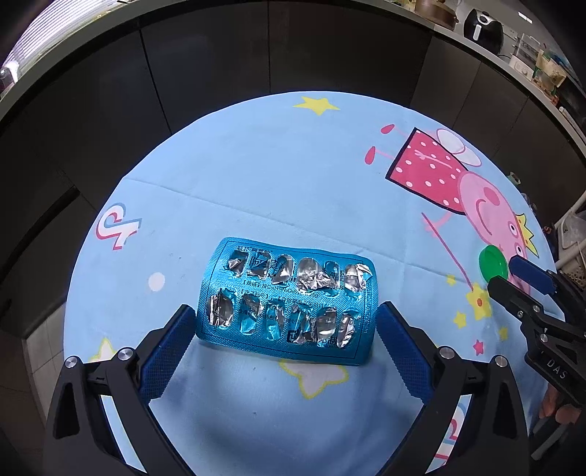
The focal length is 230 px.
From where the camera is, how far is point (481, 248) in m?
0.147

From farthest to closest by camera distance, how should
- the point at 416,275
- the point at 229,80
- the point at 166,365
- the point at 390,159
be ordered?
the point at 229,80 > the point at 390,159 > the point at 416,275 > the point at 166,365

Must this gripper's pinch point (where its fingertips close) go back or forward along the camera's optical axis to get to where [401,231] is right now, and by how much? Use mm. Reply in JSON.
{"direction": "forward", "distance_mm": 23}

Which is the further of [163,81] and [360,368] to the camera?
[163,81]

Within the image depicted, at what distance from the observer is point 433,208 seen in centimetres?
16.5

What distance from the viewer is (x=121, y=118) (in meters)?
0.391

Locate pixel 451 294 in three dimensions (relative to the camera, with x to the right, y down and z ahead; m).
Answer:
(0.120, 0.035, 0.130)

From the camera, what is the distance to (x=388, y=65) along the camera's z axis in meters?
0.731

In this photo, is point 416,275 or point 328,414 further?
point 416,275

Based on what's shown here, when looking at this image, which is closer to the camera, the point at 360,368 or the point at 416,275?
the point at 360,368

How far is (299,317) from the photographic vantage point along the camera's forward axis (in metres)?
0.110

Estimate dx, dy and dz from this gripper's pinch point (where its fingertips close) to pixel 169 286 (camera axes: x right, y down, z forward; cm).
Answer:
(-7.7, -0.8, 0.1)

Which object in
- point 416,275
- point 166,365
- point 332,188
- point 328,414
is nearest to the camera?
point 166,365

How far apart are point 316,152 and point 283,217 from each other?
8.0 cm

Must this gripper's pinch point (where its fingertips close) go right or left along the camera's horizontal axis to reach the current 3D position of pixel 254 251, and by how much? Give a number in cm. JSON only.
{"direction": "left", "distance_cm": 1.9}

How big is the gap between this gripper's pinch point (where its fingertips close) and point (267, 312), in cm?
2.2

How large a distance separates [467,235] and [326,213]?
0.133m

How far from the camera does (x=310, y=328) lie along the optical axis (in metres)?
0.109

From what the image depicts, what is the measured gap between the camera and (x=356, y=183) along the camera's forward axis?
0.175 metres

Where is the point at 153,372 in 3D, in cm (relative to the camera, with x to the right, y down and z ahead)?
(-5.1, 4.8, 6.5)

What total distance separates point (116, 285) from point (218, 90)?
61.6 centimetres

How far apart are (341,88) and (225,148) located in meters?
0.834

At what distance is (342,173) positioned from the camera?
179 mm

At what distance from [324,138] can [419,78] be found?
1382mm

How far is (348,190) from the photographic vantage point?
6.71 inches

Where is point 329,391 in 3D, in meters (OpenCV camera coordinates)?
(0.024, 0.081, 0.105)

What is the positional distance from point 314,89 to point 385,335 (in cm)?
86.6
